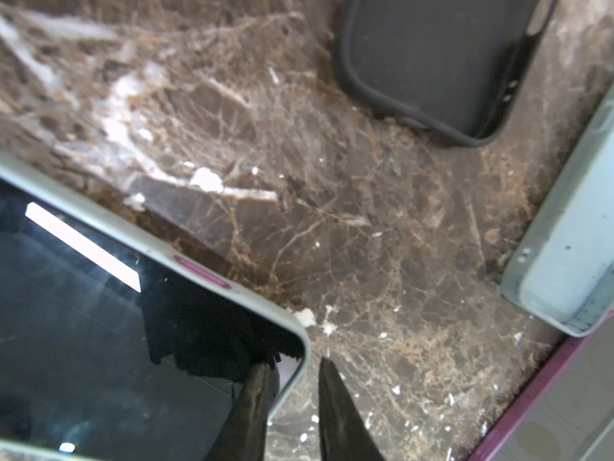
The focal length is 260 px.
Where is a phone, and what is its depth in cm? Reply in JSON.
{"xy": [94, 346], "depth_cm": 7.9}
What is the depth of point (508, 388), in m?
0.15
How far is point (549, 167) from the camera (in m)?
0.12
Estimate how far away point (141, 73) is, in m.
0.07
